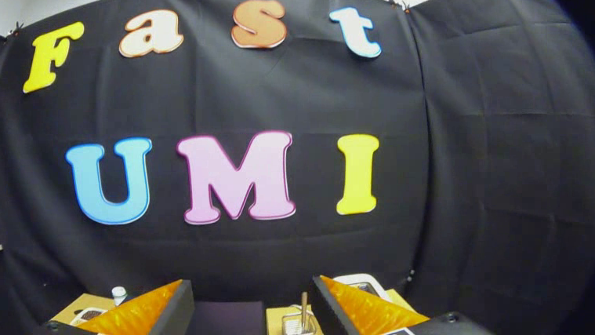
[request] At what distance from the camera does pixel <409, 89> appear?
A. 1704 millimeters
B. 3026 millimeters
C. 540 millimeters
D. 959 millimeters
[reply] D
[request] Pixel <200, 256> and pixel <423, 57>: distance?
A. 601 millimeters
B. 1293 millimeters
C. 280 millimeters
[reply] B
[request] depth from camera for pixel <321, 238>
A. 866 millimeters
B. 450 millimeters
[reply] A
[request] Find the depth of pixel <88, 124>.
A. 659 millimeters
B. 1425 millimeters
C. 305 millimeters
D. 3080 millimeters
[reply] A
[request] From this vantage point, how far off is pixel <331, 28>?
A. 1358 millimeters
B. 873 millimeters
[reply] B
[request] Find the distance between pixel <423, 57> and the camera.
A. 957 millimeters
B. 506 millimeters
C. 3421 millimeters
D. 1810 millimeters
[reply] A
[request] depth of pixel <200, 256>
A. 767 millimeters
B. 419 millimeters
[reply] A
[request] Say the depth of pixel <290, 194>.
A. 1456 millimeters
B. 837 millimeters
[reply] B
